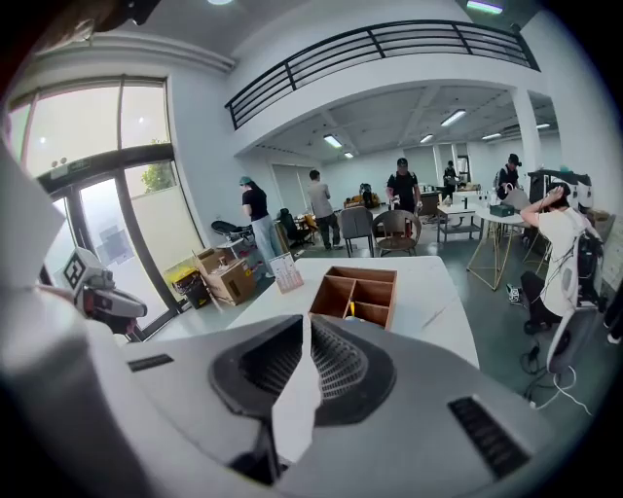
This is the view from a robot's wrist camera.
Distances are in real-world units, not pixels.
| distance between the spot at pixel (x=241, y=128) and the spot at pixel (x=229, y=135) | 1.5 feet |
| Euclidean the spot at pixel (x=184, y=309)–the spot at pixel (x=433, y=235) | 15.8 feet |
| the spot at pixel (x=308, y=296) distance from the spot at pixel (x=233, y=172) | 10.6 feet |
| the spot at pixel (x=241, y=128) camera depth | 7.6 feet |
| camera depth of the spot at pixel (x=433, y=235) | 8.0 feet |
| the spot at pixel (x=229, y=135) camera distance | 8.3 feet |
